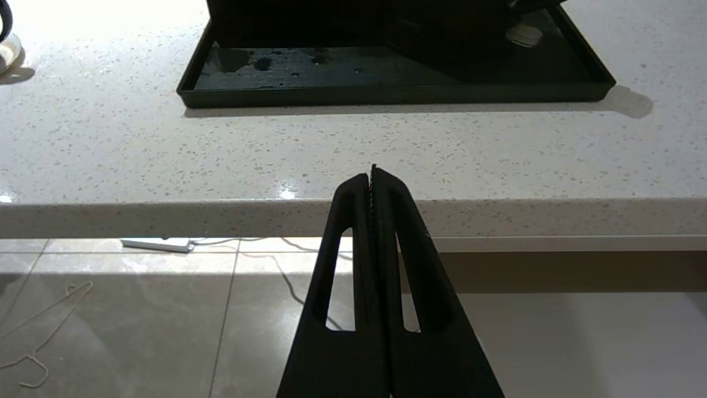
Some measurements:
> Now find how far the surface at 442,57 is from the surface at 197,346.
[1] 90.8 cm
[2] 49.7 cm
[1] 90.8 cm
> Now find how far the surface at 463,228 is from the surface at 55,146.
[1] 44.3 cm
[2] 31.4 cm
[3] 87.8 cm
[4] 62.3 cm
[2] 31.4 cm
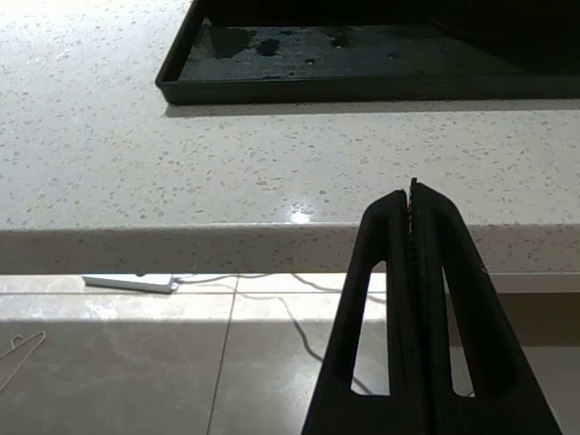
> Now find how far the surface at 508,273 is from the surface at 425,93.
[1] 17.5 cm
[2] 12.3 cm
[3] 25.1 cm
[2] 12.3 cm
> Now find how far the surface at 301,231 is from the surface at 529,69.
[1] 52.0 cm
[2] 18.6 cm
[3] 31.1 cm
[2] 18.6 cm
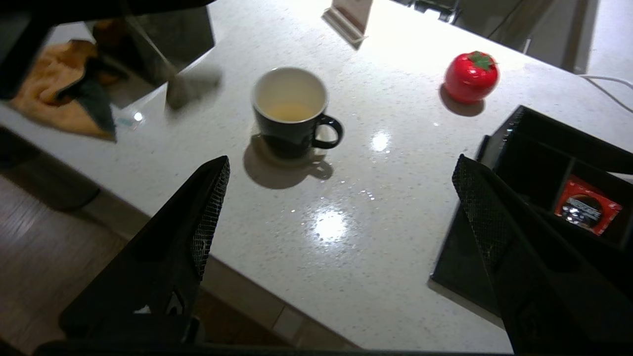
> Now find how far the surface at 339,277 is from the surface at 325,27.
[1] 28.5 cm
[2] 11.4 cm
[3] 18.1 cm
[4] 45.1 cm
[4] 45.1 cm
> Now find how far the surface at 406,275 is from the surface at 348,166.
[1] 32.5 cm
[2] 8.3 cm
[3] 64.5 cm
[4] 16.4 cm
[4] 16.4 cm
